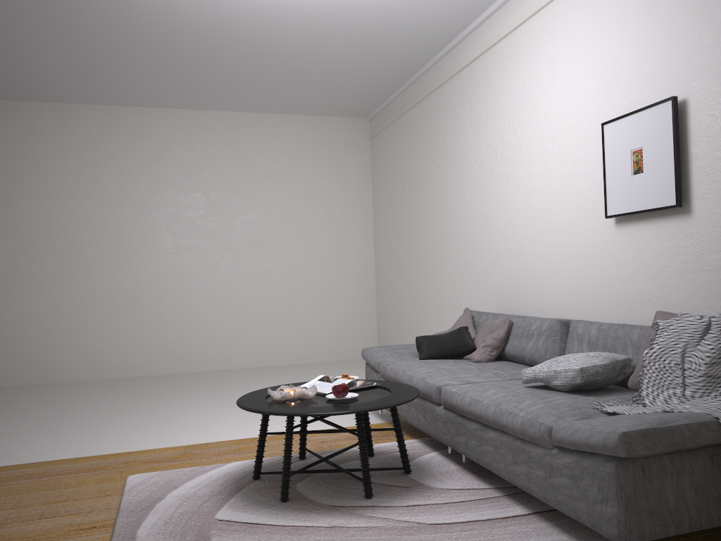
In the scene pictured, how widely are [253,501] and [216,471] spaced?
585 mm

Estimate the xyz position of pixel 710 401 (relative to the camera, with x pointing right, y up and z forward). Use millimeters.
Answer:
(1232, -495, 2366)

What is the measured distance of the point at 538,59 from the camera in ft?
14.8

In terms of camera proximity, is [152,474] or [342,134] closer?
[152,474]

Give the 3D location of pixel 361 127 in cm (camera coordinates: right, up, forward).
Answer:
(-32, 193, 834)

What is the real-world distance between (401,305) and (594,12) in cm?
420

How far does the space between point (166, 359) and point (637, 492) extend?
6427 mm

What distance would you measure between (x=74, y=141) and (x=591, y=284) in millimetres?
6103

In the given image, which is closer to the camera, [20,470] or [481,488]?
[481,488]

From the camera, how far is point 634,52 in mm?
3575

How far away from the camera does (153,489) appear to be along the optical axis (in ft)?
10.3

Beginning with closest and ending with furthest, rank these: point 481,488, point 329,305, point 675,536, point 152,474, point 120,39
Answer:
point 675,536
point 481,488
point 152,474
point 120,39
point 329,305

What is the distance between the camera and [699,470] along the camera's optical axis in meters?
2.19

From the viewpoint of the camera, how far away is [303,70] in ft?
21.0

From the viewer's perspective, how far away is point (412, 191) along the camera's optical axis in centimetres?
696

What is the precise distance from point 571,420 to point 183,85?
18.9ft

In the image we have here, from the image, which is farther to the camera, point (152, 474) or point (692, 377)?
point (152, 474)

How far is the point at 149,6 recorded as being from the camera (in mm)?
4823

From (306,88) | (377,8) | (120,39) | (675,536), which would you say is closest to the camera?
(675,536)

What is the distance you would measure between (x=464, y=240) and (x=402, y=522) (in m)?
3.48

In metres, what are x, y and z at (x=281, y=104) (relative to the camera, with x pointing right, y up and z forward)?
(-1.27, 2.03, 7.59)

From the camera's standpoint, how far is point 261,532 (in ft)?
8.38

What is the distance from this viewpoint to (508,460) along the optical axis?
2.76m
